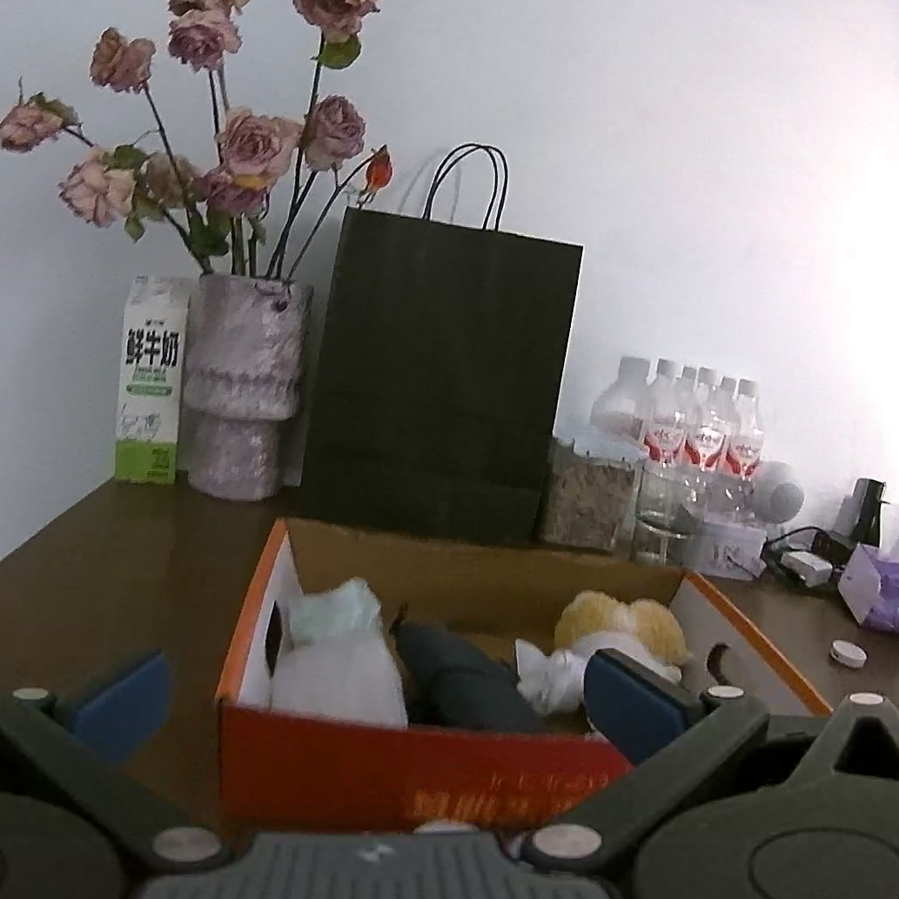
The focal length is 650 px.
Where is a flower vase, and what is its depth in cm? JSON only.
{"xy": [245, 325], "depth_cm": 64.5}
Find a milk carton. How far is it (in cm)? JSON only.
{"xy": [154, 318], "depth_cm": 67.1}
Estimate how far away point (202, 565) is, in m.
0.548
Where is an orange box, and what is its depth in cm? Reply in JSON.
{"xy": [313, 773], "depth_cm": 26.5}
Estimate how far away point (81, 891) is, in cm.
4.8
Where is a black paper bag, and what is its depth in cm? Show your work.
Pixel: (444, 349)
Edge pixels: (326, 320), (564, 359)
Size in pixels = √((564 − 326)² + (359 − 320)²) = 241 px
Real size ≈ 25.1 cm
Depth = focal length × real size ÷ size in pixels = 650 × 25.1 ÷ 241 = 67.7 cm
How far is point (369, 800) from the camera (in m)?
0.270
